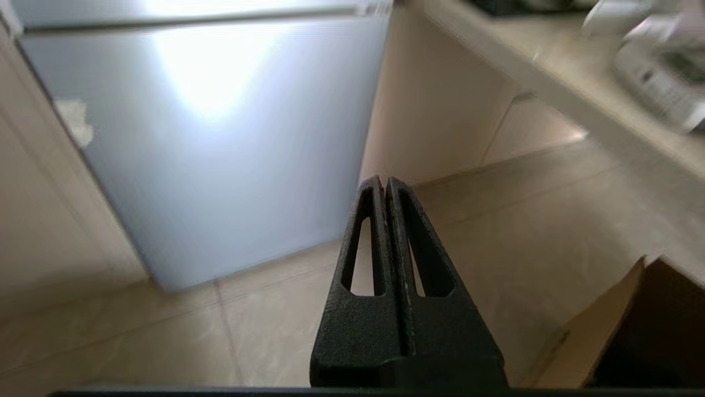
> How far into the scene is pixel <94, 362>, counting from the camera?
Close to 36.2 inches.
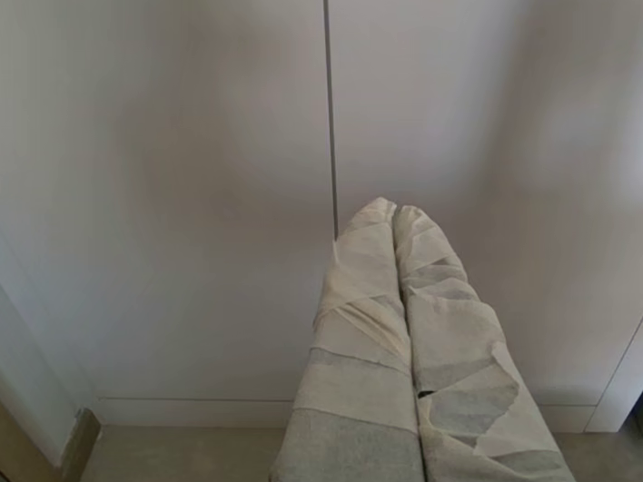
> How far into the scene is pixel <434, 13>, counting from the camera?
Close to 22.3 inches.
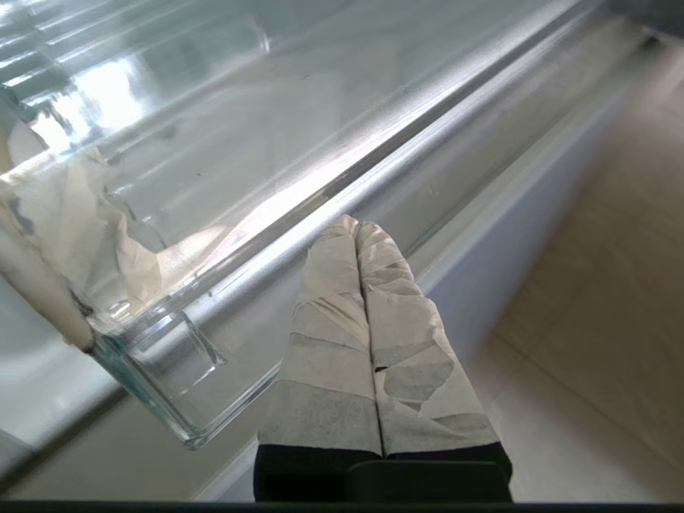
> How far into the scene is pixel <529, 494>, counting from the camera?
Close to 35.9 inches.
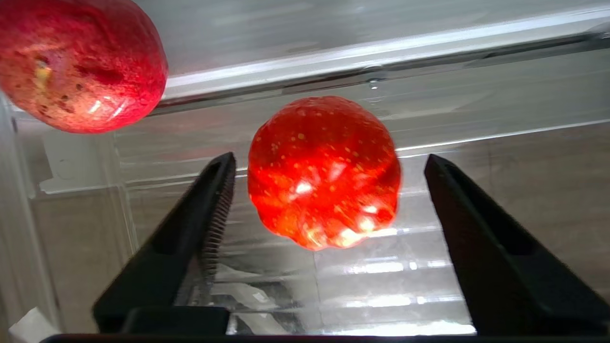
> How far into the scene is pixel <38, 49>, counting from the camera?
Close to 5.3 inches.
